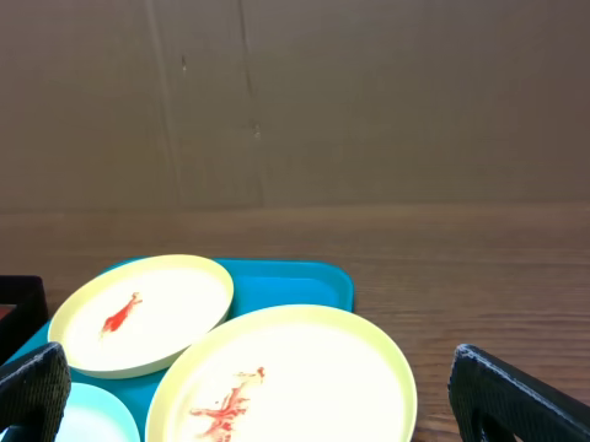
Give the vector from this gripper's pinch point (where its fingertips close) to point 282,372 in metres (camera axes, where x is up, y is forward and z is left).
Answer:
(-0.085, 0.218, 0.001)

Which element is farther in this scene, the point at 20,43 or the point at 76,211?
the point at 76,211

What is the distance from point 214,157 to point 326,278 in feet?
0.986

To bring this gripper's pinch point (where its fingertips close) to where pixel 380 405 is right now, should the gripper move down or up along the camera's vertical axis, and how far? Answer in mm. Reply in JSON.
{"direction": "down", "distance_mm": 91}

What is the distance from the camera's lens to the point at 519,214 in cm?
54.3

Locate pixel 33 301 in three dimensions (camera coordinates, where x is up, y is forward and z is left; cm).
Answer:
(-8.4, 38.7, 27.0)

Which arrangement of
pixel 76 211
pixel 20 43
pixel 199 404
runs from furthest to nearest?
pixel 76 211, pixel 20 43, pixel 199 404

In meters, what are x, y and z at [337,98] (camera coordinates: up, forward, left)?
(0.170, 0.562, -0.058)

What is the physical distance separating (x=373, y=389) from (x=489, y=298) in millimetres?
171

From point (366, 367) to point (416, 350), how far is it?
0.057 meters

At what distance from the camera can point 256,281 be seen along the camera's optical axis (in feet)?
1.461

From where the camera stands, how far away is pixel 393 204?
1.993ft

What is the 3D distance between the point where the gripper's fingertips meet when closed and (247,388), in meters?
0.228

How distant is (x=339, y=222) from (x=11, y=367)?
1.676 feet

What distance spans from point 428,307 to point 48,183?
683 millimetres

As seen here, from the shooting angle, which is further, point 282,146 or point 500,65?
point 282,146

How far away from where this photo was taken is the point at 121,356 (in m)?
0.349

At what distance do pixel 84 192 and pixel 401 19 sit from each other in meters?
0.588

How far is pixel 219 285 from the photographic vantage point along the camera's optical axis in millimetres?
425

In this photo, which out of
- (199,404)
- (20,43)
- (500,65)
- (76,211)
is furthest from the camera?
(76,211)

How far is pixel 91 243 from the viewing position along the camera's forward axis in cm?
57.6

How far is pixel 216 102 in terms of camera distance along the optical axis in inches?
23.25

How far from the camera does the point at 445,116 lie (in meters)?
0.550

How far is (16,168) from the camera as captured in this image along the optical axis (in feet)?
2.308

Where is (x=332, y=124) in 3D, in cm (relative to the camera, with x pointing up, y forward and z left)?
(13.8, 57.8, -5.2)

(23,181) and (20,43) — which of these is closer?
(20,43)

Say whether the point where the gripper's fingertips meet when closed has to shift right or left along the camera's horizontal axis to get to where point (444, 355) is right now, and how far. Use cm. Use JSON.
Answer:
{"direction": "right", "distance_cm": 12.8}
